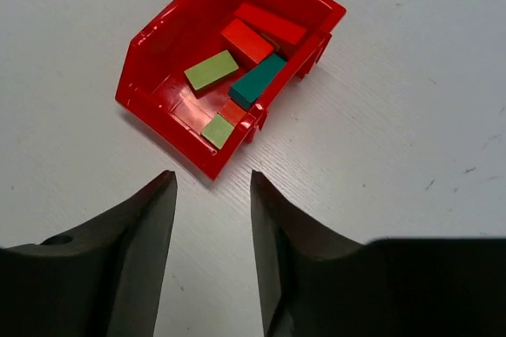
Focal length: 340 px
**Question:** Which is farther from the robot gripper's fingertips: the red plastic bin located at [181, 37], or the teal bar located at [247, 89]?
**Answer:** the red plastic bin

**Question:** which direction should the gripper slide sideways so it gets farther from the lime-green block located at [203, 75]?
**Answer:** right

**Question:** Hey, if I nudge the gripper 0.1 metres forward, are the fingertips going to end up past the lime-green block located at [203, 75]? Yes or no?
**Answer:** no

